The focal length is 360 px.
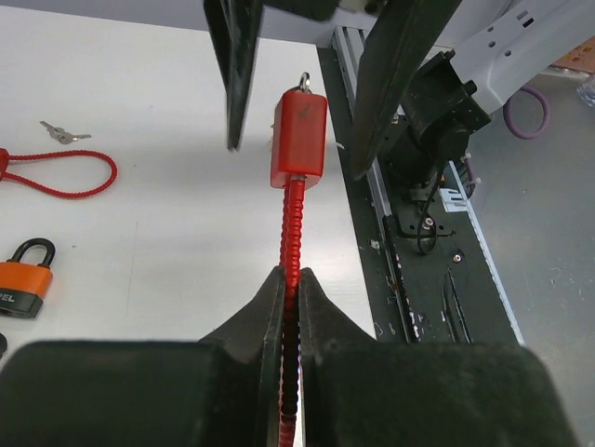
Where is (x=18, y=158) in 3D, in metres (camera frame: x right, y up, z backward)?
(-0.293, 0.072, -0.371)

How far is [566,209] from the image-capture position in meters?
0.518

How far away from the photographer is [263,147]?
0.458m

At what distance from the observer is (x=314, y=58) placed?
0.572 m

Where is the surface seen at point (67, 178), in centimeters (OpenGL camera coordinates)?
(-24.7, 5.3, -38.1)

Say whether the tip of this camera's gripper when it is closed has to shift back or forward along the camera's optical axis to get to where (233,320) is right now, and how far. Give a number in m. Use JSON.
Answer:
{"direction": "back", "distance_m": 0.058}

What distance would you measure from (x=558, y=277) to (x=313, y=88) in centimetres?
41.7

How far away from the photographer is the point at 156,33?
1.718 feet

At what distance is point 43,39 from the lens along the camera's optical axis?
1.546 ft

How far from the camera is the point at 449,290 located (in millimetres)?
409

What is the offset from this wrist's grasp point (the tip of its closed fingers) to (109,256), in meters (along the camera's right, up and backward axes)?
(-0.182, -0.009, -0.200)

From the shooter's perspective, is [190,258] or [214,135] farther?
[214,135]

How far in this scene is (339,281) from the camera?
1.275 feet

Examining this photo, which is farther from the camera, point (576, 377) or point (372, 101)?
point (576, 377)

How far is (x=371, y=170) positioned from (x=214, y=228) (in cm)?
22.6

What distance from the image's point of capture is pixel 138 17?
22.33 inches

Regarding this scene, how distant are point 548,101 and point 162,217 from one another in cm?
68.9

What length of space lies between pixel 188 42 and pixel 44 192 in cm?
30.1

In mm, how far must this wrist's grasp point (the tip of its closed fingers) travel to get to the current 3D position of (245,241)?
245

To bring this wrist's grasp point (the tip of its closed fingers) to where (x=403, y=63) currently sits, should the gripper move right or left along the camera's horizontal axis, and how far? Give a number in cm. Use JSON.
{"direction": "right", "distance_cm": 4.2}

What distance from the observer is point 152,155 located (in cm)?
41.6

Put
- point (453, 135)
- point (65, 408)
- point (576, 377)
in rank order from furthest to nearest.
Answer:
1. point (576, 377)
2. point (453, 135)
3. point (65, 408)

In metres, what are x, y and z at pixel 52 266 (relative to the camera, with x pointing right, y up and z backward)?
(-0.231, -0.036, -0.334)

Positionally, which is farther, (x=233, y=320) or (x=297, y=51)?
(x=297, y=51)

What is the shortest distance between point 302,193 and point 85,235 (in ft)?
1.014

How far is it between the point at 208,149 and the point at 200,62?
160 millimetres

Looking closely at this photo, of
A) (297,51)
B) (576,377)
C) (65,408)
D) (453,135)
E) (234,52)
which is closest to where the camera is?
(65,408)
